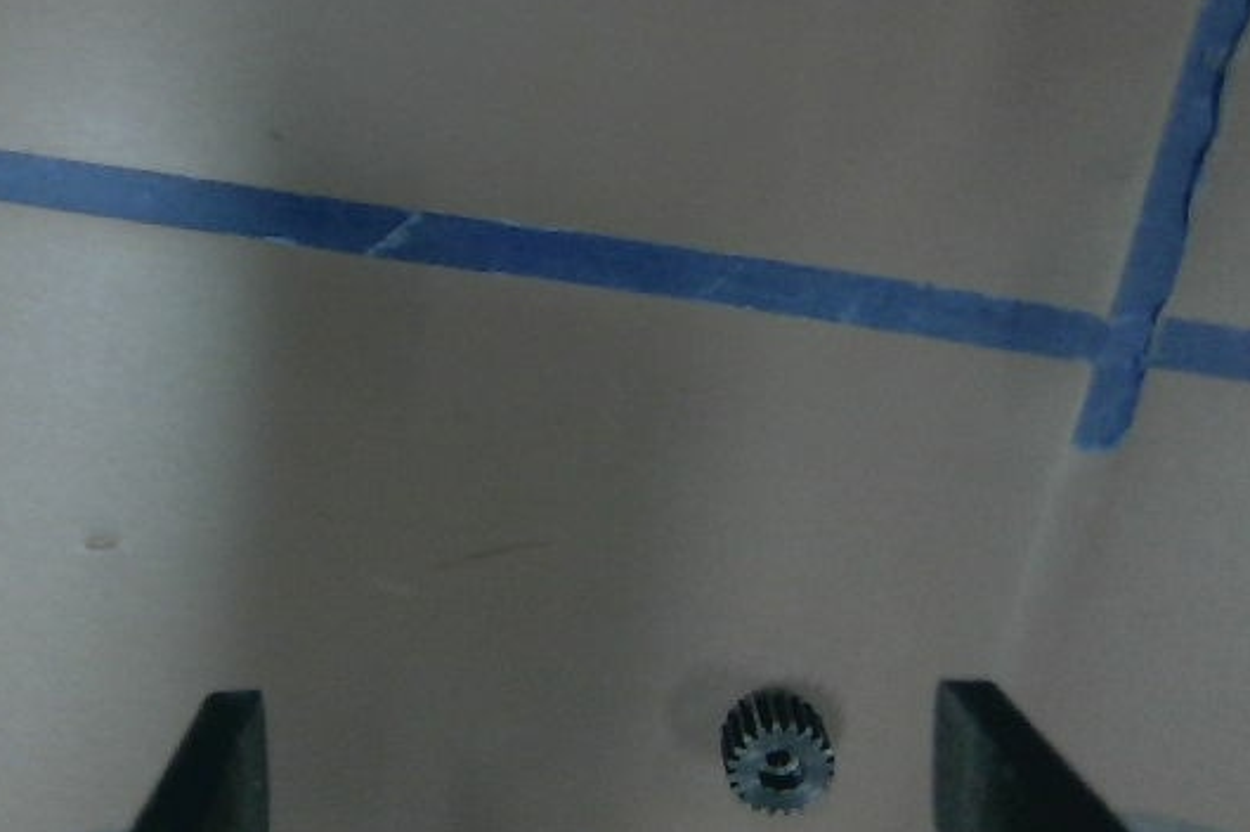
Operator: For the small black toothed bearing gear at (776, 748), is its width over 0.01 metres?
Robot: Yes.
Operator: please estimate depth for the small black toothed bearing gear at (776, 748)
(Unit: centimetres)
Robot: 21.7
